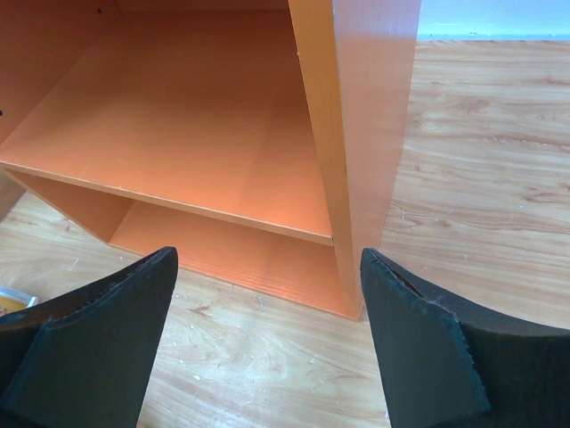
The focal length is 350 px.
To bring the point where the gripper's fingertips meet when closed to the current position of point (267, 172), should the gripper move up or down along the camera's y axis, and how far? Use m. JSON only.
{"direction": "up", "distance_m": 0.046}

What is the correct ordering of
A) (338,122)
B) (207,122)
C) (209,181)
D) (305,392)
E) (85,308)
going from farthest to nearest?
(305,392) > (207,122) > (209,181) > (338,122) > (85,308)

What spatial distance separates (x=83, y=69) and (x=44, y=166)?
130mm

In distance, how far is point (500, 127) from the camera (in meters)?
0.441

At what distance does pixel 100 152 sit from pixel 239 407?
26.7 cm

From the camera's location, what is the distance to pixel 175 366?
0.369m

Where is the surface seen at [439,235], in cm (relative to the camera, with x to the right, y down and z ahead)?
(17.4, 2.7, 38.3)

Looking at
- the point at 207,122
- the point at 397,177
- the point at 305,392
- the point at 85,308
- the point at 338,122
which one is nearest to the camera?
the point at 85,308

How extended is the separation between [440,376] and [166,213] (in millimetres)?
445

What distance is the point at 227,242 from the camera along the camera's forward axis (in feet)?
1.396

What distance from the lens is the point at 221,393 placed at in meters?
0.345

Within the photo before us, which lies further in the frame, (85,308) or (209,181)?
(209,181)

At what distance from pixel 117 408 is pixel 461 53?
0.610 meters

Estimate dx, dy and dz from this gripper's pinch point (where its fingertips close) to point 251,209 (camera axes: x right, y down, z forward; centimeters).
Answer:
(-1.3, -2.1, 7.3)

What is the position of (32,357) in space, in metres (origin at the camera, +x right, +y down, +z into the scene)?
(-0.047, 0.027, 0.064)

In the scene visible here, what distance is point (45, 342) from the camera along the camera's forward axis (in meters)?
0.068

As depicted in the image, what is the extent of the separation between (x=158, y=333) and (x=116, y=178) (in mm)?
171

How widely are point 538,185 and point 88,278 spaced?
1.837ft

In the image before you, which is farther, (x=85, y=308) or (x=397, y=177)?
(x=397, y=177)

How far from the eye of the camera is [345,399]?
1.053 feet

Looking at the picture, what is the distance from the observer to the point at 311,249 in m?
0.395

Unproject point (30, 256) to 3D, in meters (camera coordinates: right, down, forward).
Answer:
(-0.360, 0.064, 0.490)

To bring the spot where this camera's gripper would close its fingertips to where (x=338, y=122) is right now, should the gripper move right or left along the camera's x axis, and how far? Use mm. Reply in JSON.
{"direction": "right", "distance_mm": 26}

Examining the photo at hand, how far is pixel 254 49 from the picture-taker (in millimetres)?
309

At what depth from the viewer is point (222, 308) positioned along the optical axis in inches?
15.45

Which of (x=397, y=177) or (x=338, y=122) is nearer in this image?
(x=338, y=122)

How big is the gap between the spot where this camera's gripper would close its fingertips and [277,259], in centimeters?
25.2
